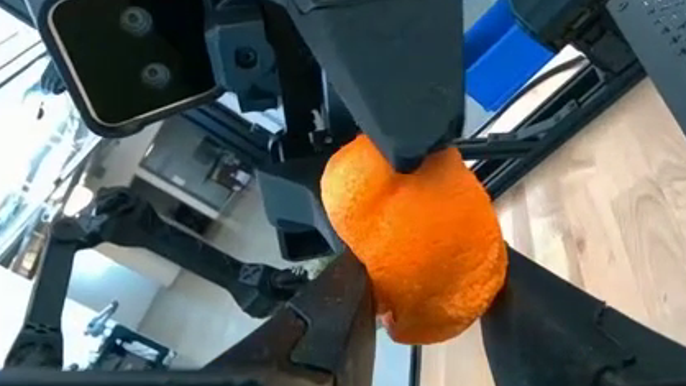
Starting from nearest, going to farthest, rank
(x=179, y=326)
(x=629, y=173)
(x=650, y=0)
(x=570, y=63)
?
1. (x=650, y=0)
2. (x=629, y=173)
3. (x=570, y=63)
4. (x=179, y=326)

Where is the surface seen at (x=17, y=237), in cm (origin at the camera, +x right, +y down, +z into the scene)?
(-277.0, 37.4, 465.8)

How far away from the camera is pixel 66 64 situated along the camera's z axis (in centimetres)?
15.0

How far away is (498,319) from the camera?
88 mm

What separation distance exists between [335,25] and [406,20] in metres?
0.013

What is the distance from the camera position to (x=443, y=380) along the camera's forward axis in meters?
0.562

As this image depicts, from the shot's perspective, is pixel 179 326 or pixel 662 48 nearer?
pixel 662 48

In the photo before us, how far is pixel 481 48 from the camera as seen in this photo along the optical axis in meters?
2.450

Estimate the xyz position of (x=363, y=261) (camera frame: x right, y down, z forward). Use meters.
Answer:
(0.004, 0.012, 0.091)

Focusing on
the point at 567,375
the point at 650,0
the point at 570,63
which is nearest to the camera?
the point at 567,375

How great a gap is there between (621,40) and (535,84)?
0.675 ft

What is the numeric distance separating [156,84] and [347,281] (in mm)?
111

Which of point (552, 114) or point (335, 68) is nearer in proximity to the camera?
point (335, 68)

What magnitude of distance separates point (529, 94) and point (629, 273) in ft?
1.219

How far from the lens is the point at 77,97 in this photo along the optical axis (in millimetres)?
156

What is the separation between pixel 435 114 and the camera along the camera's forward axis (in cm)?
8.4

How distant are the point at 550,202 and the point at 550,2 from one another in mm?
208

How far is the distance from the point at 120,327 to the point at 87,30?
5.471m

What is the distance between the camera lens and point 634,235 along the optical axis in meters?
0.437

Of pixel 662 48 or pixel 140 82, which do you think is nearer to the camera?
pixel 140 82

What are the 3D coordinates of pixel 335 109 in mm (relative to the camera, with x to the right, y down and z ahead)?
(-2, -27, 167)

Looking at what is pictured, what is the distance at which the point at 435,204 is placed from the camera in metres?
0.084

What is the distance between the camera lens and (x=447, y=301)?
0.279ft
